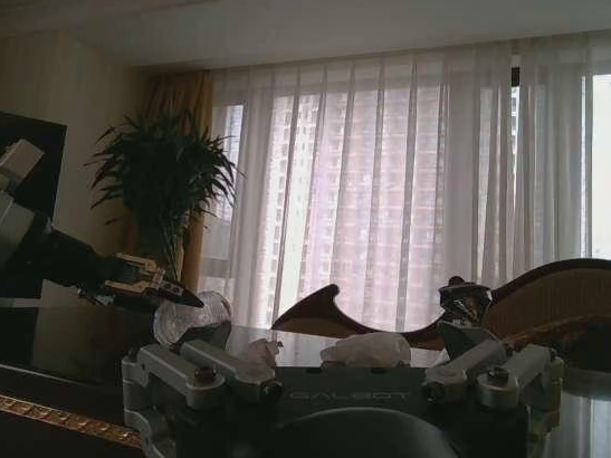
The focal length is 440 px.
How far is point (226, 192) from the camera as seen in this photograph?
2509 millimetres

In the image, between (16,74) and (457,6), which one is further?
(16,74)

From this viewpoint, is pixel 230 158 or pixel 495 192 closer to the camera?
pixel 495 192

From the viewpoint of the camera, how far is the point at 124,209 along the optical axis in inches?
119.38

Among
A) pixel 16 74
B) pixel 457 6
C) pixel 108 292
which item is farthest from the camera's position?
pixel 16 74

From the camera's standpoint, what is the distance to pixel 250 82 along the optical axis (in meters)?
3.026

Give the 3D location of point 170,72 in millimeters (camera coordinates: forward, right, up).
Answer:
(3078, -947, 1103)

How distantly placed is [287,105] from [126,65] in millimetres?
1136

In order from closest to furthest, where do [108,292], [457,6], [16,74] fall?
[108,292] < [457,6] < [16,74]

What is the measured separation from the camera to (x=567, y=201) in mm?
2236

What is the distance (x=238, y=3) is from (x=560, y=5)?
1.520m

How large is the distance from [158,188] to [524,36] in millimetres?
2060

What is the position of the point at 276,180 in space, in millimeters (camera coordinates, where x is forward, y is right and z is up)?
(2836, -186, 314)

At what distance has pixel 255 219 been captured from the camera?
285.0 cm

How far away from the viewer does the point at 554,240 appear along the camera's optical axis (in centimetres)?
223.0

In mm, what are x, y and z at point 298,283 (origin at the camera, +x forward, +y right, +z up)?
(2671, -39, -330)

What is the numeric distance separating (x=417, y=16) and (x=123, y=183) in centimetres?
169.6

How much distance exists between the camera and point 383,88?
8.761ft

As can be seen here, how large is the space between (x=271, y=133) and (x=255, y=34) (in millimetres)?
646

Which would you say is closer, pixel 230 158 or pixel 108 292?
pixel 108 292

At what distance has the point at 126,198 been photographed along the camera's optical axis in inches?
88.13

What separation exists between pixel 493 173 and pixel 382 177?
24.09 inches

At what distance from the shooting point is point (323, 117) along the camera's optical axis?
2783 mm
